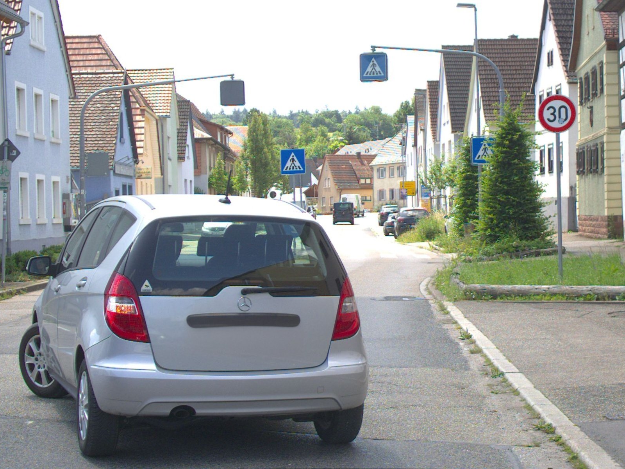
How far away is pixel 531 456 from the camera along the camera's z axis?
829cm

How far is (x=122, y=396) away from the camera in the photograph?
759 cm

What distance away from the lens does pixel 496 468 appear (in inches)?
310

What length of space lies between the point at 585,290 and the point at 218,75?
27.0 meters

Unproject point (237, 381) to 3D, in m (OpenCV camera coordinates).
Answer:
(-0.43, 0.84, 7.74)

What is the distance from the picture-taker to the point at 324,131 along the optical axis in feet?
129

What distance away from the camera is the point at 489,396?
11.0 m

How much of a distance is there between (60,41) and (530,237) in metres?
16.1

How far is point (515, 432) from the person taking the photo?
9.29 metres

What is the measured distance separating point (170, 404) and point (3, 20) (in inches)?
1145

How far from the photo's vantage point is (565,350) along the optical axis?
13.8 meters

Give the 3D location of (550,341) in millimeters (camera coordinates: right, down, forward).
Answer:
(2620, 1166, 14681)

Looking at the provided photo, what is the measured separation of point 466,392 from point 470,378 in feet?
2.78

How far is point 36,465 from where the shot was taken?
311 inches

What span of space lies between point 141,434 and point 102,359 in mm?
564

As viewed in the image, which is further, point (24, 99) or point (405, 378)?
point (24, 99)

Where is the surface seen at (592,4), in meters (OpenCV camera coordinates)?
(10.36, -8.45, 49.31)

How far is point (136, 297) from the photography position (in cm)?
777

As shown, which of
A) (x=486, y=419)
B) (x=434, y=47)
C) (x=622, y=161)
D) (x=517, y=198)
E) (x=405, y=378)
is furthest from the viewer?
(x=622, y=161)

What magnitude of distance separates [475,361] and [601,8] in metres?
36.4

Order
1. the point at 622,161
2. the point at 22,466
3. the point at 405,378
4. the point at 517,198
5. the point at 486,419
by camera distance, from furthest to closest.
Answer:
the point at 622,161 > the point at 517,198 > the point at 405,378 > the point at 486,419 > the point at 22,466

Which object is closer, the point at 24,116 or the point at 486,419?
the point at 486,419

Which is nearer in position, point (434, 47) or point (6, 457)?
point (6, 457)
